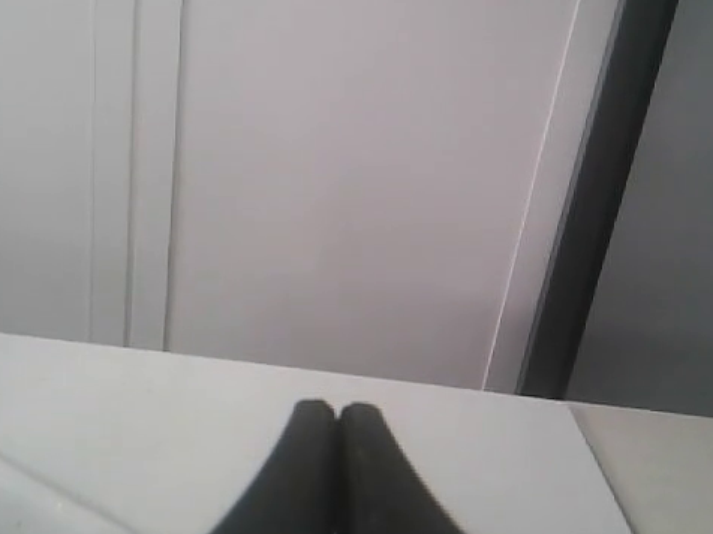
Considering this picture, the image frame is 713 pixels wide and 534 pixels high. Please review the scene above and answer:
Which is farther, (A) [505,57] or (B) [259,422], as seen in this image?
(A) [505,57]

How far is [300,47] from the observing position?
3.502 ft

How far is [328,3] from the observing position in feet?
3.434

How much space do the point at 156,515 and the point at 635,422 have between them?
485 millimetres

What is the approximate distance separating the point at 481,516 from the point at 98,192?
0.810 meters

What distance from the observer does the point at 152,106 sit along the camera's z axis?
1.099 metres

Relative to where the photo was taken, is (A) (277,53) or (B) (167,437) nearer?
(B) (167,437)

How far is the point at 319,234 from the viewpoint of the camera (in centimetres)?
116.0

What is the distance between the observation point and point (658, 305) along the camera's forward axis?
43.84 inches

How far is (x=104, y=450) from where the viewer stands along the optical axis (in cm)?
60.2

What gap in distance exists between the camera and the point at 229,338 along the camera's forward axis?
4.031ft

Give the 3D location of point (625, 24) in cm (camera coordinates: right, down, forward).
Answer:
(35.8, -32.3, 99.9)

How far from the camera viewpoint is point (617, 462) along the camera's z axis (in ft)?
2.282

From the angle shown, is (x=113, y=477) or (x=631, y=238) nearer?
(x=113, y=477)

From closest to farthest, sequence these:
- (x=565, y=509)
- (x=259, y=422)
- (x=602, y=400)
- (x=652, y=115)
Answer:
1. (x=565, y=509)
2. (x=259, y=422)
3. (x=652, y=115)
4. (x=602, y=400)

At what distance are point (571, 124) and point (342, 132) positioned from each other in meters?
0.336

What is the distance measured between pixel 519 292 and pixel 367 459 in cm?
112.8

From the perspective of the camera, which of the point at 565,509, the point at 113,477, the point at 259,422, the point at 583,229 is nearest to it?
the point at 113,477

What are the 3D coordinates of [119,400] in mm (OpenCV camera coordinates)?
(-216, 121, 668)

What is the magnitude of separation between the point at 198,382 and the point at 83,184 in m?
0.560

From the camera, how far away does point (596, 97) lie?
1.053 m

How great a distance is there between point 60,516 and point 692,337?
939mm

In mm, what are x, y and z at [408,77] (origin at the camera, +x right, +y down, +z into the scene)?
(75, -277, 1077)
